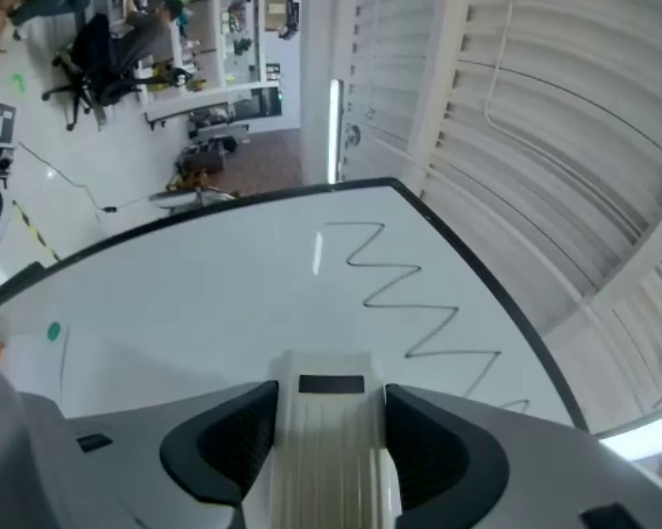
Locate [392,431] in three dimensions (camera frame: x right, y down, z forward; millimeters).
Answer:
(31, 84, 83)

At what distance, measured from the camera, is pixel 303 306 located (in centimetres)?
17.5

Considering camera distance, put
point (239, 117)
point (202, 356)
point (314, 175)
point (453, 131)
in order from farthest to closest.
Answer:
point (239, 117), point (314, 175), point (453, 131), point (202, 356)

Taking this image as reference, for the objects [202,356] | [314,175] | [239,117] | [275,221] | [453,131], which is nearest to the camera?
[202,356]

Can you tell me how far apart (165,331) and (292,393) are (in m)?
0.13

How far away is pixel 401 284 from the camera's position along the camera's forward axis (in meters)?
0.20

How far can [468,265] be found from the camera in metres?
0.22

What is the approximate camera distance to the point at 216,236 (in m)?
0.22

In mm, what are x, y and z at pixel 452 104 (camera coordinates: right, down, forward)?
(912, -1235, 1227)

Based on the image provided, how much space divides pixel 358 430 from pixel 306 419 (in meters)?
0.03

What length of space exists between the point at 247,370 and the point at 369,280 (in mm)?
133

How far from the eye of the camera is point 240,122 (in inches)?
263.80

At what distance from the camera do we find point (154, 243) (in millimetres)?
204

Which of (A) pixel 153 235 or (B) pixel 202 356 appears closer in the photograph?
(B) pixel 202 356

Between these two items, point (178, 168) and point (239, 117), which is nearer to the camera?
point (178, 168)

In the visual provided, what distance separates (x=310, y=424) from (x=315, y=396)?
0.01m

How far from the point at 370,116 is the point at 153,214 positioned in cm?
318.6

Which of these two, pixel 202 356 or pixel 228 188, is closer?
pixel 202 356

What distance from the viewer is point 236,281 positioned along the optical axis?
0.608 ft

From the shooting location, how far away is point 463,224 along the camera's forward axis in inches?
59.10

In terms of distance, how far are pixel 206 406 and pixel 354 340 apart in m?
0.10

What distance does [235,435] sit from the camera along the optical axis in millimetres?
67

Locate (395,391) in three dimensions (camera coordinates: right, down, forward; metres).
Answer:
(0.033, 0.065, 0.091)
